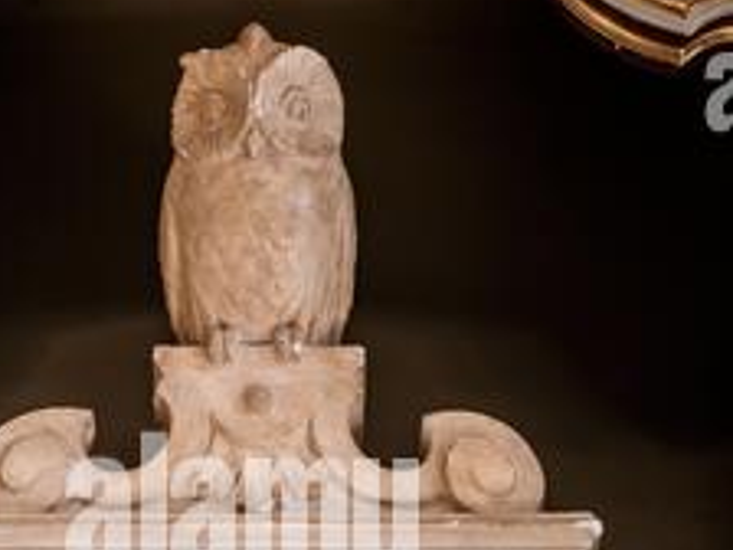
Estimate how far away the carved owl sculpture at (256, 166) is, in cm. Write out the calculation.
Opposite edges: (254, 23), (259, 343)
True span ≈ 15.6 cm
Span in the image = √((259 - 254)² + (343 - 23)²) = 320 px
Focal length ≈ 4970 px
Depth = focal length × true span / span in the image = 4970 × 15.6 / 320 = 242.3 cm
